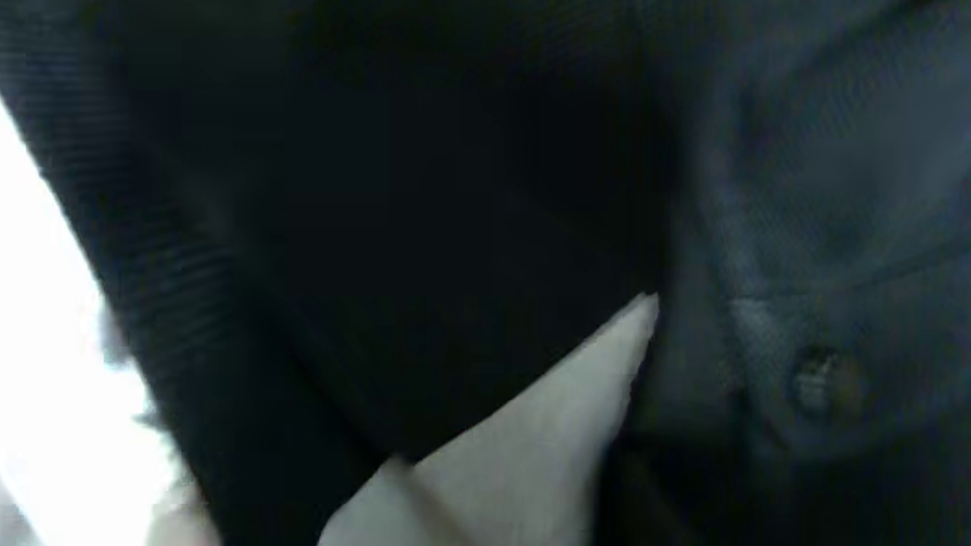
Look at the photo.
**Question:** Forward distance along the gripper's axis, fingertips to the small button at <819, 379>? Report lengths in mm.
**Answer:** Counting only the direction the gripper points, the small button at <819, 379> is ahead of the jaw tips by 19 mm.

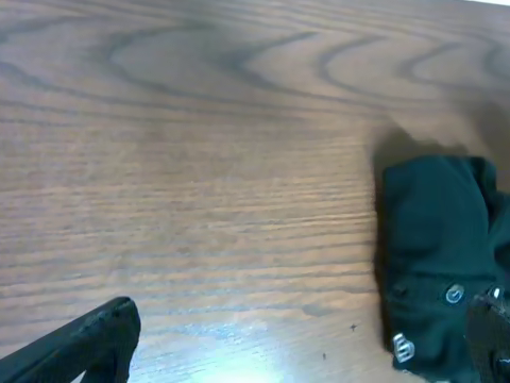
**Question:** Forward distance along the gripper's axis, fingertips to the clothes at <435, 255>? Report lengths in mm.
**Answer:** Counting only the direction the gripper points, the clothes at <435, 255> is ahead of the jaw tips by 181 mm.

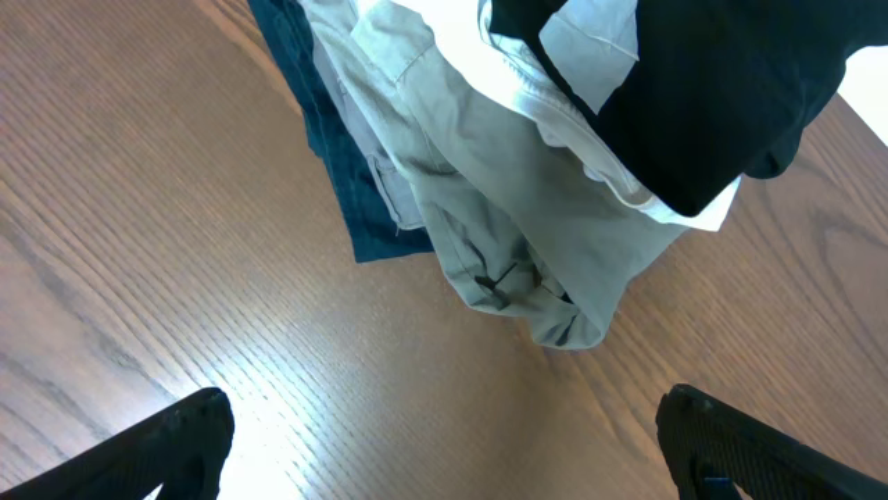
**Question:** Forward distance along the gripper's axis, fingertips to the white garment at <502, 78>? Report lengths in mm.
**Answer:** Counting only the direction the gripper points, the white garment at <502, 78> is ahead of the jaw tips by 178 mm.

